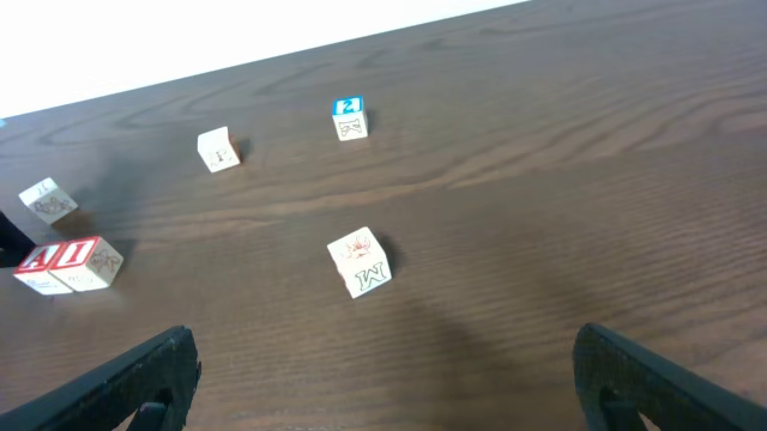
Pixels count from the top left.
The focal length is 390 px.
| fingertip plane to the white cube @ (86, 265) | 17.5 cm |
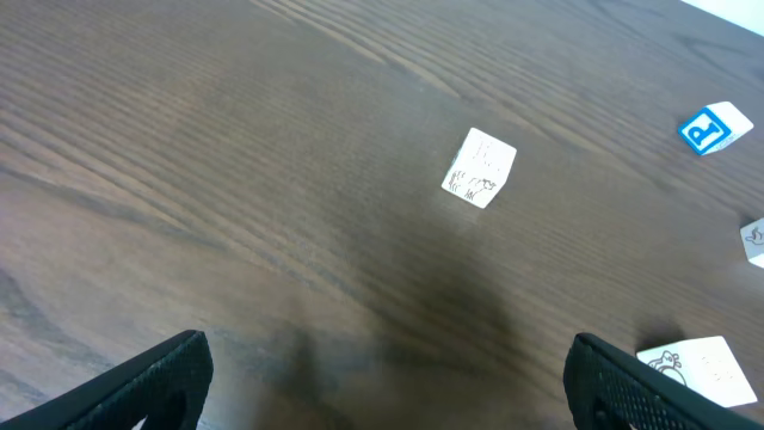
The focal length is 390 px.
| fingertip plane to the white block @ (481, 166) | 13.7 cm |
